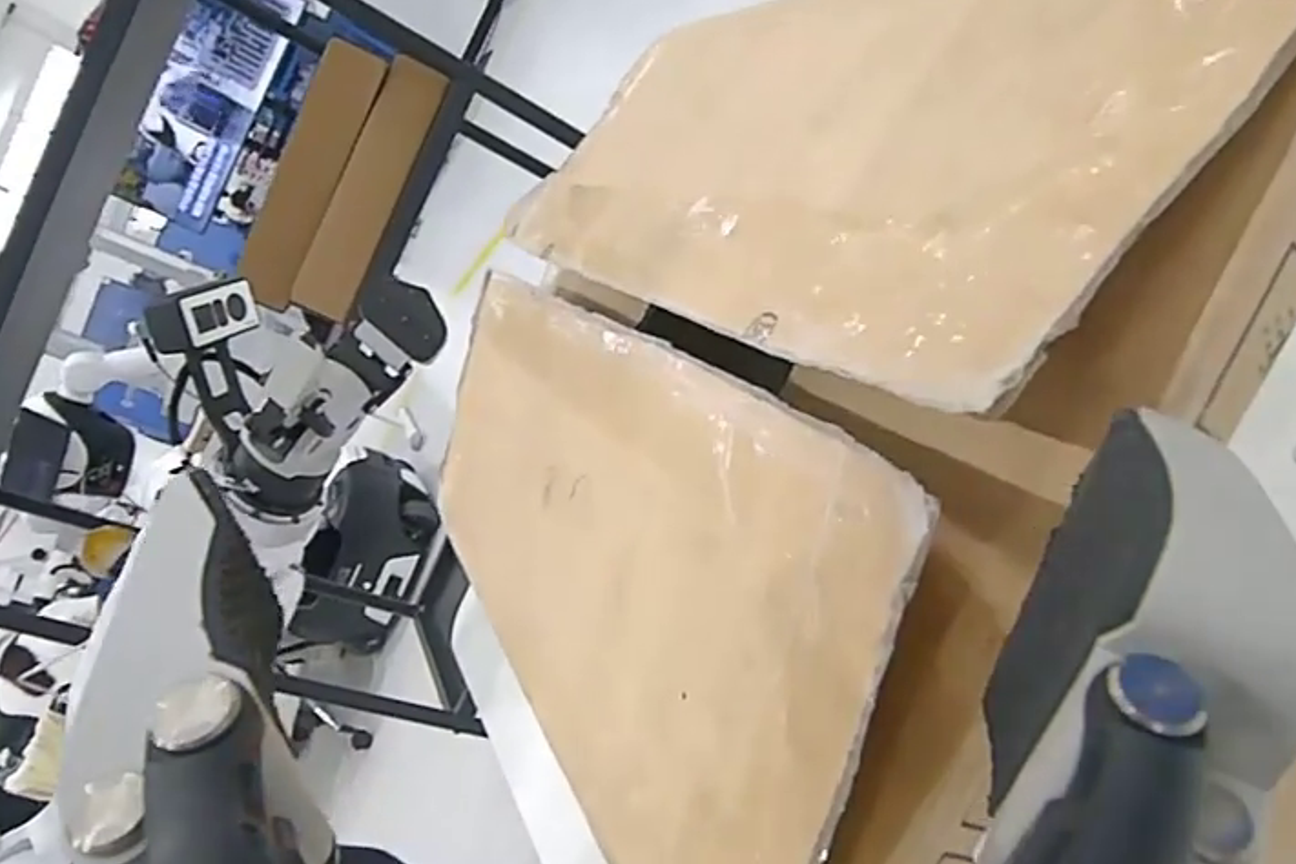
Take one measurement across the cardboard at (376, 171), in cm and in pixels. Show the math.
Real size ≈ 28.3 cm
Edges: (316, 310), (423, 64)
Size in pixels = √((423 − 316)² + (310 − 64)²) = 268 px
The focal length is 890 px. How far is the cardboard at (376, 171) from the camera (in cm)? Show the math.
Distance = focal length × real size ÷ size in pixels = 890 × 28.3 ÷ 268 = 94.0 cm
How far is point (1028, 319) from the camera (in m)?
0.150
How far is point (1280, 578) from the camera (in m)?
0.080
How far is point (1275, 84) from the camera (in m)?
0.141
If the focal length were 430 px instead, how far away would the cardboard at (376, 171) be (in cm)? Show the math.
Distance = focal length × real size ÷ size in pixels = 430 × 28.3 ÷ 268 = 45.4 cm
